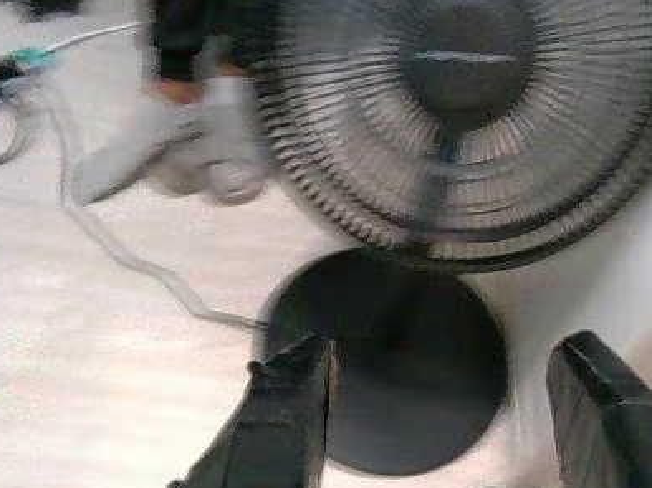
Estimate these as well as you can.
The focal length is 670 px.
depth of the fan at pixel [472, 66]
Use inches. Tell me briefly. The depth is 19.1 inches.
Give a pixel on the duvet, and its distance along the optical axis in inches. No duvet in view, so I can't say.
